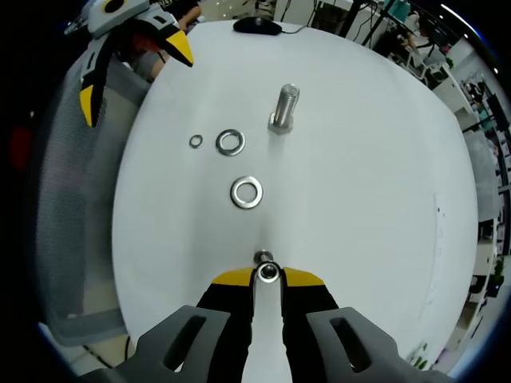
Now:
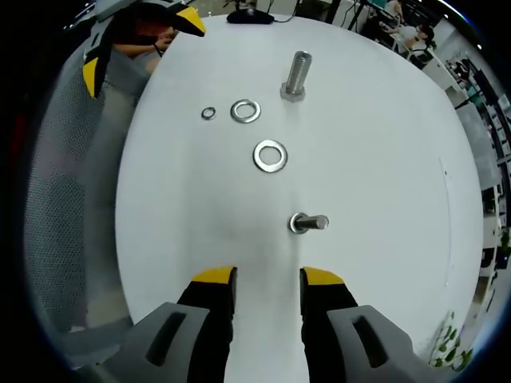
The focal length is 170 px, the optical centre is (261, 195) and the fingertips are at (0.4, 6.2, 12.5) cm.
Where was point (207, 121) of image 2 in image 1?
[194, 149]
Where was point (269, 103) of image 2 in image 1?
[255, 135]
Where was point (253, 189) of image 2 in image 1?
[228, 223]
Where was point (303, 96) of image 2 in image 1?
[290, 128]
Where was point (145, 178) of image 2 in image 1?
[138, 198]
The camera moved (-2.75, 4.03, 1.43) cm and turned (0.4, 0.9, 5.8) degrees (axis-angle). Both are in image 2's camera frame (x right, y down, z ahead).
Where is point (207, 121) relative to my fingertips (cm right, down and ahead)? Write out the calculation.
In image 1: (194, 149)
Lens distortion: too large to triangulate
Depth by eye ≈ 17.6 cm
Right of the camera ≈ -6.2 cm
Down from the camera ≈ -8.6 cm
Offset = (right, down, depth) − fingertips = (-6.2, -8.6, 17.6) − (0.4, 6.2, 12.5) = (-6.6, -14.8, 5.1) cm
Would the fingertips close on that exact spot? no
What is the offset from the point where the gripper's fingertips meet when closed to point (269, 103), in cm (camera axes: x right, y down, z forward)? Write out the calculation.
In image 1: (255, 135)
Lens distortion: too large to triangulate
Depth by eye ≈ 18.5 cm
Right of the camera ≈ 0.9 cm
Down from the camera ≈ -11.2 cm
Offset = (right, down, depth) − fingertips = (0.9, -11.2, 18.5) − (0.4, 6.2, 12.5) = (0.5, -17.4, 6.0) cm
Would the fingertips close on that exact spot? no
